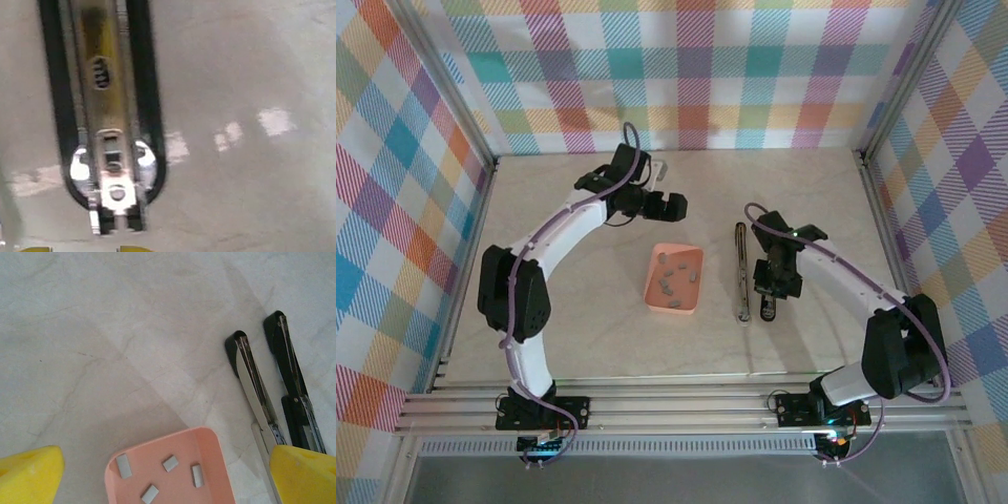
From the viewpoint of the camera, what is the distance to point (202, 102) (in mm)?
170

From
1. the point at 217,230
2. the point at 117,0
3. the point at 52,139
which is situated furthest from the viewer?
the point at 217,230

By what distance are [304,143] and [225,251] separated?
0.051 meters

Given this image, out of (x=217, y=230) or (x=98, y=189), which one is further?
(x=217, y=230)

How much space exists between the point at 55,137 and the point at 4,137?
0.018 m

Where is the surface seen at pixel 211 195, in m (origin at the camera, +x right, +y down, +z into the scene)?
(0.015, 0.025, 0.185)

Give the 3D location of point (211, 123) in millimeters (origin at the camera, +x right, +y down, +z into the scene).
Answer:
(14, -1, 173)

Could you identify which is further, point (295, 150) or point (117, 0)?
point (295, 150)

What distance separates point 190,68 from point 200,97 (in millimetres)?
11

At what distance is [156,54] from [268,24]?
0.119ft

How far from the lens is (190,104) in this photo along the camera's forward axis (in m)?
0.170

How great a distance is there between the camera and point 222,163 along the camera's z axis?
18.0cm

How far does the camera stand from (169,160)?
17.7cm

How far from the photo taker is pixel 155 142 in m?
0.172

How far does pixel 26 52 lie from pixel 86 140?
0.117ft

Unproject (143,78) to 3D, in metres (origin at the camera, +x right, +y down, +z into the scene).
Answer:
(-0.008, -0.016, 0.161)

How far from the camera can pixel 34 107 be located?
0.536 ft

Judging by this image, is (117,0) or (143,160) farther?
(143,160)

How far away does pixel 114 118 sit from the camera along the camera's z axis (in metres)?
0.156

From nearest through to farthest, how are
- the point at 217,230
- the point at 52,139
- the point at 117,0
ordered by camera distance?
1. the point at 117,0
2. the point at 52,139
3. the point at 217,230

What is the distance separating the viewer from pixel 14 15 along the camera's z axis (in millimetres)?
150

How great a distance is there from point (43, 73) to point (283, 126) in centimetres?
8.4

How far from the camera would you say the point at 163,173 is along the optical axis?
17.8 centimetres
